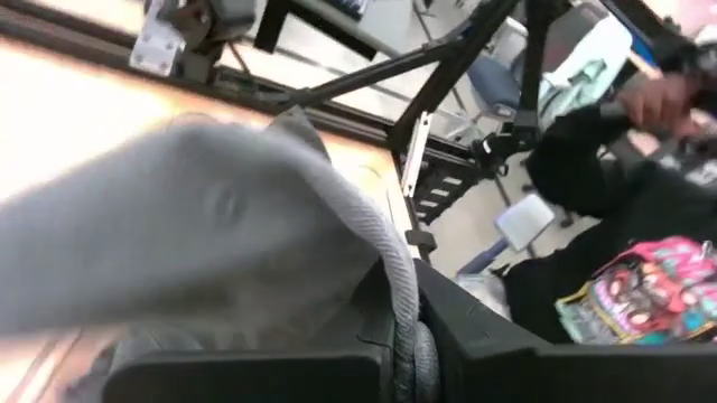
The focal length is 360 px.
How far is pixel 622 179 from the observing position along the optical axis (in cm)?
68.6

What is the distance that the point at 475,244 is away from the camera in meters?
2.236

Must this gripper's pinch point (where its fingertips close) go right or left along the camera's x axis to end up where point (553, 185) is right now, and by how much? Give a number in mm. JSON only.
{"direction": "right", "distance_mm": 368}

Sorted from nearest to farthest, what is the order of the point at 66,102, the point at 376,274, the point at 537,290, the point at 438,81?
the point at 376,274
the point at 66,102
the point at 438,81
the point at 537,290

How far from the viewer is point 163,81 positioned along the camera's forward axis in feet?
1.724

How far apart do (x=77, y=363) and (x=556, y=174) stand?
75.0cm

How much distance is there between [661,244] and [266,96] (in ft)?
2.431

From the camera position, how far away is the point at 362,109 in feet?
2.399

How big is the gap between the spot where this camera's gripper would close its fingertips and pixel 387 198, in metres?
0.516

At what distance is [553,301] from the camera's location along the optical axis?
0.746 m

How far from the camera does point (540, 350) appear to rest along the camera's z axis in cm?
3.7

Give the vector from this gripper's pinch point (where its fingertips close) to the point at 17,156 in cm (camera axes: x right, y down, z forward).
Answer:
(-36.5, -7.0, 26.0)

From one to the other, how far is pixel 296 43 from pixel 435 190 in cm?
182.6

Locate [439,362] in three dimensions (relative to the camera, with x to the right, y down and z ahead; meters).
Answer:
(0.015, 0.030, 0.070)

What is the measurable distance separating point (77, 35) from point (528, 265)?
93.7cm

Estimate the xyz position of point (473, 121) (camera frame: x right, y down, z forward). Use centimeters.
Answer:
(86.7, -65.0, 281.0)

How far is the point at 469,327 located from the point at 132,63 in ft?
1.923

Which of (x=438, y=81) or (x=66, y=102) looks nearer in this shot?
(x=66, y=102)

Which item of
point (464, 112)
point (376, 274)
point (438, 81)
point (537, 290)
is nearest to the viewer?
point (376, 274)

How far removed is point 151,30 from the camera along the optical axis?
0.526 m

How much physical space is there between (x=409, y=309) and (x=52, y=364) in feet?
1.141

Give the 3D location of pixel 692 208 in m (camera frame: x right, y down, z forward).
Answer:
(0.581, 0.006, 0.630)

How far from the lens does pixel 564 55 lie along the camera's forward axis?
222.0cm

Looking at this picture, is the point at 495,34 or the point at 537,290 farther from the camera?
the point at 537,290

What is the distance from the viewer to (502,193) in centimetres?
282.8

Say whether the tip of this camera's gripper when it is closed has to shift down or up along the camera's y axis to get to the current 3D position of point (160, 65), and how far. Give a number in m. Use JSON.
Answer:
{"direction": "up", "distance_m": 0.216}

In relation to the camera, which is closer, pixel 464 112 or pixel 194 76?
pixel 194 76
